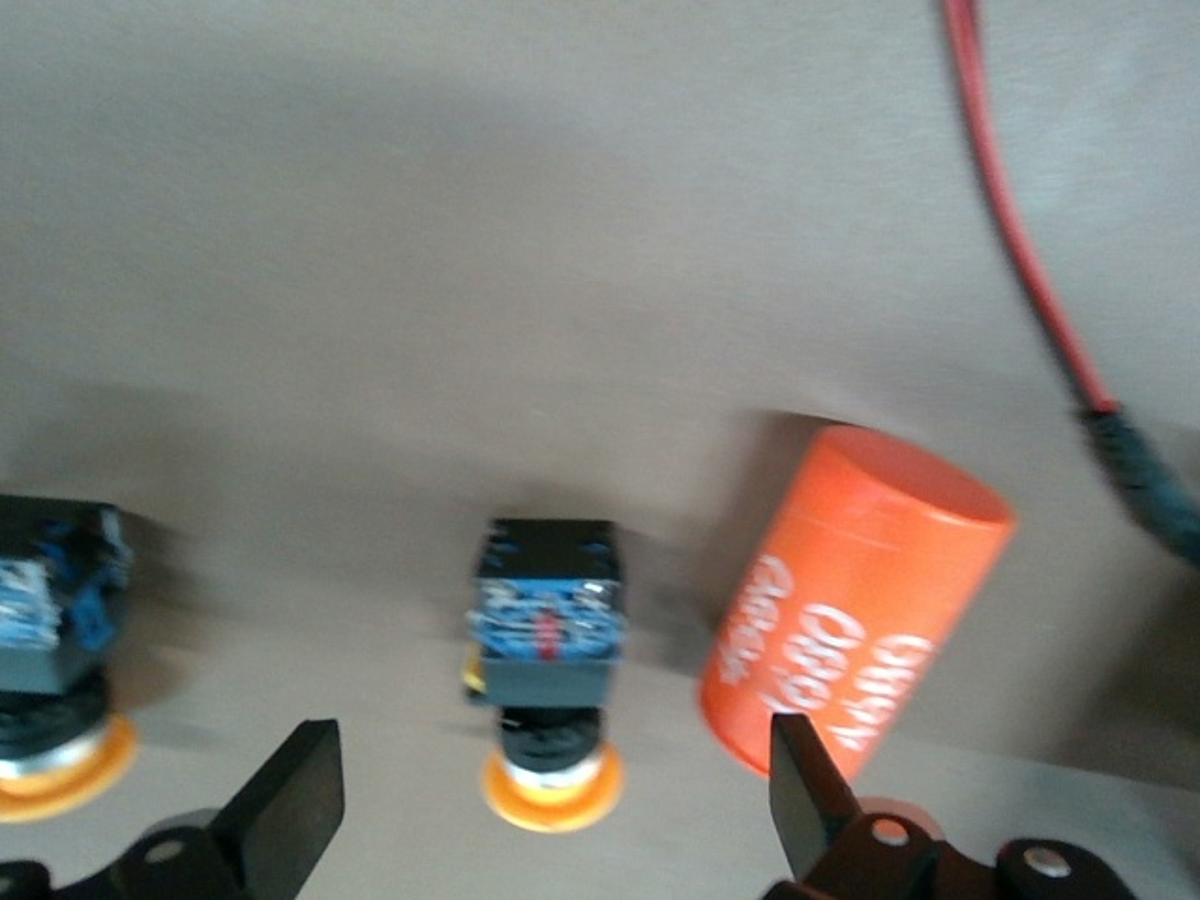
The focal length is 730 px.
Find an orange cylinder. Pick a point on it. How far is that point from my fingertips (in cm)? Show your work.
Where the fingertips would meet: pixel (560, 733), depth ≈ 16.4 cm
Orange cylinder: pixel (885, 539), depth ≈ 15.1 cm
Ahead = object depth - fingertip depth = 15.1 - 16.4 = -1.3 cm
Right of the fingertips ≈ 6.9 cm
Down from the fingertips ≈ -4.5 cm
Total distance = √(ahead² + right² + down²) = √((-1.3)² + 6.9² + (-4.5)²) = 8.3 cm
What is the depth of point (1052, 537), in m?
0.199
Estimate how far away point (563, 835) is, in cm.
24.6
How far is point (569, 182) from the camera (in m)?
0.157
